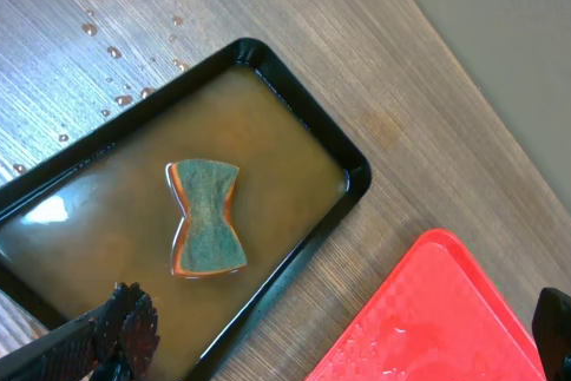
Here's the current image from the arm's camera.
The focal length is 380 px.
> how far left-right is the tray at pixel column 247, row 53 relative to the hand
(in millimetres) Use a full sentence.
The lateral offset of the tray at pixel column 247, row 53 from the gripper fingertips is 94 millimetres to the left.
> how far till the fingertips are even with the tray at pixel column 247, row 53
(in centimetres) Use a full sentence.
Moving straight along its axis, the tool tip reaches the level of the tray at pixel column 247, row 53 after 31.4 centimetres.
